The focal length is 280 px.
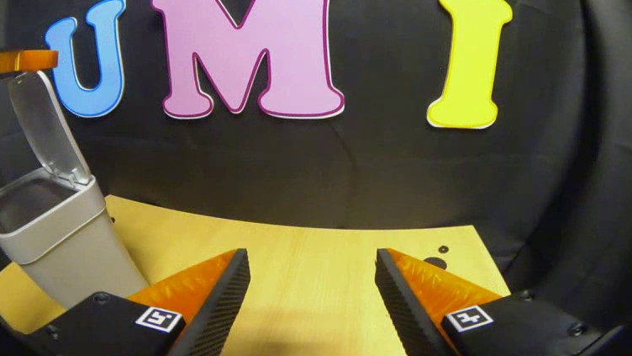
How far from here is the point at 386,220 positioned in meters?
0.61

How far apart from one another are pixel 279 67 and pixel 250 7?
131 millimetres

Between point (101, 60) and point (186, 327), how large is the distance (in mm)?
630

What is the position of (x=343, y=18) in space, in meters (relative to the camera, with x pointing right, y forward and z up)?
(0.046, 0.351, 0.281)

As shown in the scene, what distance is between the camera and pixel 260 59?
0.40m

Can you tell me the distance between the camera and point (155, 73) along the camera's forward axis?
418 millimetres

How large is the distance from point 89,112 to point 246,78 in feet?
1.46

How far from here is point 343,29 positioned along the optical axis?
361 mm

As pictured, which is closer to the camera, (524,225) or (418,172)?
(418,172)

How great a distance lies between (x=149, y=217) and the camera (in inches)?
24.96

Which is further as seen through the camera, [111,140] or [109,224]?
[111,140]

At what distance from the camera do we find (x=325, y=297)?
0.45 m

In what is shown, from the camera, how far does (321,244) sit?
1.927ft

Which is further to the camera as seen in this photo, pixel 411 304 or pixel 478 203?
pixel 478 203

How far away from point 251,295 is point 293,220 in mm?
235

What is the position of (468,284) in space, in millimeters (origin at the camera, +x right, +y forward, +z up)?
(68, 99, -58)

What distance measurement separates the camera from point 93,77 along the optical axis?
0.41 meters
